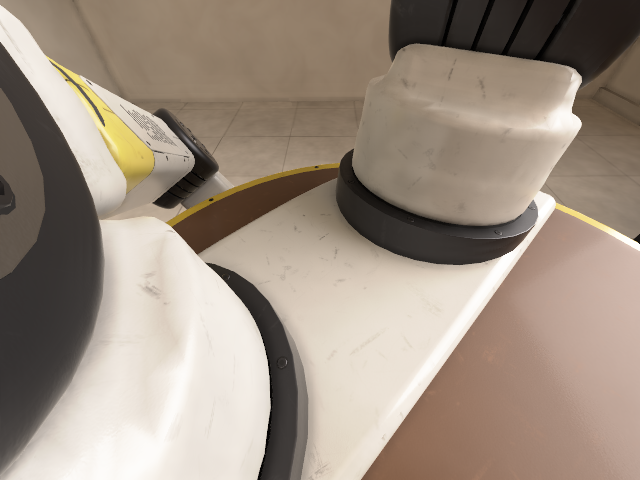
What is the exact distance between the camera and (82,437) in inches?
1.87

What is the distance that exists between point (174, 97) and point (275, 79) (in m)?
1.128

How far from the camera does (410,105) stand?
16.0 centimetres

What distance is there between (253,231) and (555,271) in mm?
273

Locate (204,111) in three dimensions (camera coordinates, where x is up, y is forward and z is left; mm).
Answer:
(1315, 2763, 1182)

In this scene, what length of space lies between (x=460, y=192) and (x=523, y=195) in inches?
1.73

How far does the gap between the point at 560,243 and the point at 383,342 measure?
0.239 m

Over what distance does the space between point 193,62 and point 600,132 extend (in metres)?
3.744

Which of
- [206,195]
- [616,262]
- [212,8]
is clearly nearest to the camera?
[616,262]

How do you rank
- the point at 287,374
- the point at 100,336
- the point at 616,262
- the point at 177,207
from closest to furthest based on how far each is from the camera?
the point at 100,336 < the point at 287,374 < the point at 616,262 < the point at 177,207

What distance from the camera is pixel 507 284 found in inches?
9.38

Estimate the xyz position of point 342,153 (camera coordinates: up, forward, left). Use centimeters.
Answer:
(68.6, 214.1, -17.8)

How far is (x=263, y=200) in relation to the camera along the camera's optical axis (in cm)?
32.6

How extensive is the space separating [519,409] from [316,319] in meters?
0.144

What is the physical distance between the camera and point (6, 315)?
39 mm

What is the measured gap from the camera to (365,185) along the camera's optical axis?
0.212m

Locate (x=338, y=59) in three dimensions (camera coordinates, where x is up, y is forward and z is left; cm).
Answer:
(174.2, 260.6, -17.9)

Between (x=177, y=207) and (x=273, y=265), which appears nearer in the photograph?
(x=273, y=265)

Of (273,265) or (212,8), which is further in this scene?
(212,8)

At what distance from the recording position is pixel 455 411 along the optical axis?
174 mm

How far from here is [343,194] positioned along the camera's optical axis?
0.225m

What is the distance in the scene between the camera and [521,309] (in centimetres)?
22.2

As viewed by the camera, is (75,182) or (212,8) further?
(212,8)
